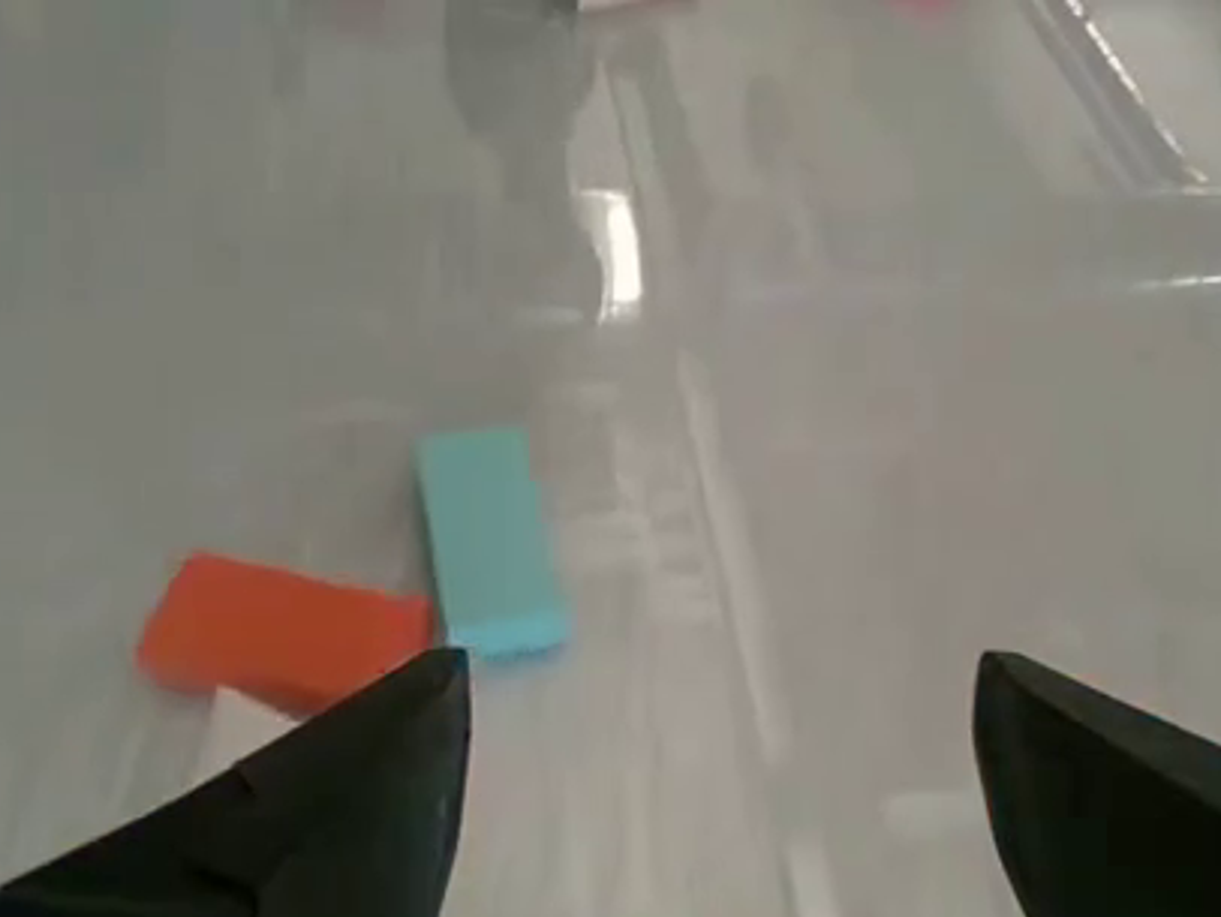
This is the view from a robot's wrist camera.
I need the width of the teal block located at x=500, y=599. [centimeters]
2.9
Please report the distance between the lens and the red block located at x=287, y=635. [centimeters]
22.9
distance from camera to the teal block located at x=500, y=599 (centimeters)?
23.8
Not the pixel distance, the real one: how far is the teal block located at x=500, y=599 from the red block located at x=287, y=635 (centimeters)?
5.1
